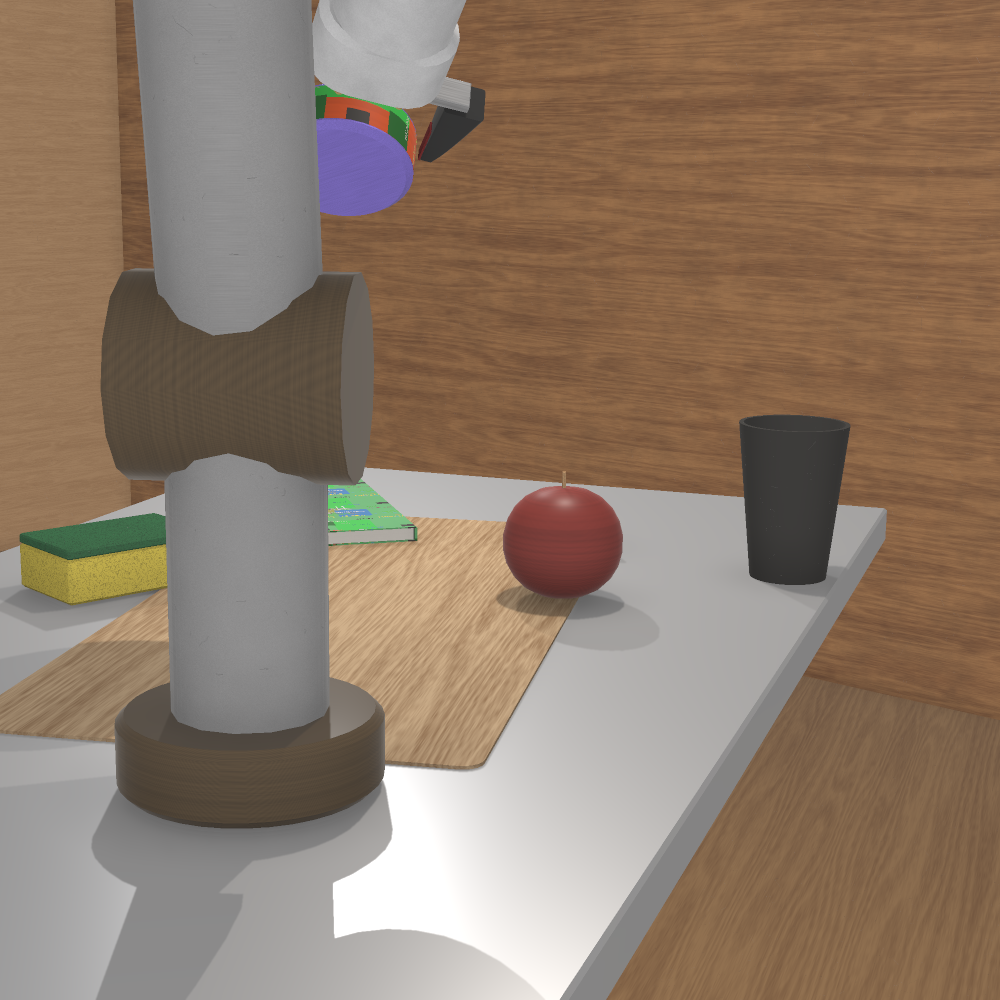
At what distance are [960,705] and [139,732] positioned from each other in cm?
299.6

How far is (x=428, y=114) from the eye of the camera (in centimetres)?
417.7

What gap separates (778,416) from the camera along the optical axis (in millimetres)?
1203

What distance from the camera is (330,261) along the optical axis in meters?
4.458

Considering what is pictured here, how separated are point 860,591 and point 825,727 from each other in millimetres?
352

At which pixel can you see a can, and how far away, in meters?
(362, 153), 0.994 meters

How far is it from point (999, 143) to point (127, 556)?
259.2 cm

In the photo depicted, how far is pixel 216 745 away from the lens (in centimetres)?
73.7

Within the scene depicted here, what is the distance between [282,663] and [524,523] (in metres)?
0.362

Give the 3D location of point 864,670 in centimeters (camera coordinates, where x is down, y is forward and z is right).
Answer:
(36.0, 365.1, 76.9)

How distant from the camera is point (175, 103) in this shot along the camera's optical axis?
68.1cm

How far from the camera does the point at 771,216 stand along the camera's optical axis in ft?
11.906

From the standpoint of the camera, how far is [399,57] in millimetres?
904

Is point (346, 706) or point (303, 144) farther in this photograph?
point (346, 706)

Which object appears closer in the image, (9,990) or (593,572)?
(9,990)

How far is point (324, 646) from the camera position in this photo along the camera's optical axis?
0.773 meters

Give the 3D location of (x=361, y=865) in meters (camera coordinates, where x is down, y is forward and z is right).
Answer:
(0.149, 0.707, -0.057)
